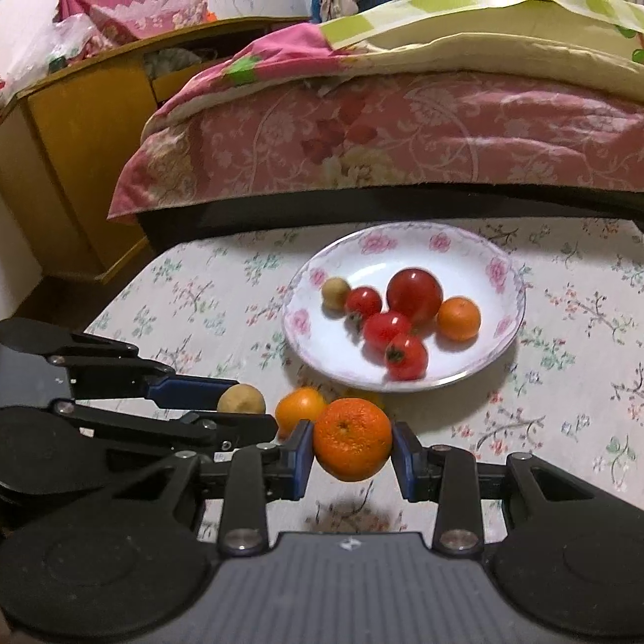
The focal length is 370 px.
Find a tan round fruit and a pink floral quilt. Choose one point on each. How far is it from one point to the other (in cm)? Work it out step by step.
Tan round fruit: at (335, 293), depth: about 29.2 cm
Pink floral quilt: at (446, 129), depth: about 29.1 cm
Offset in the image plane: about 18.8 cm
Depth offset = 29.2 - 29.1 = 0.1 cm
Total distance = sqrt(offset in the image plane^2 + depth offset^2) = sqrt(18.8^2 + 0.1^2) = 18.8 cm
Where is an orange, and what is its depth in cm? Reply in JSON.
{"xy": [352, 438], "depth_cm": 13.8}
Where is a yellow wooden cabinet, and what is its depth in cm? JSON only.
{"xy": [74, 163], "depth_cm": 57.9}
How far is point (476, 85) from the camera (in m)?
0.265
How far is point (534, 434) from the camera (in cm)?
20.7
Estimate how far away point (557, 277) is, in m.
0.293
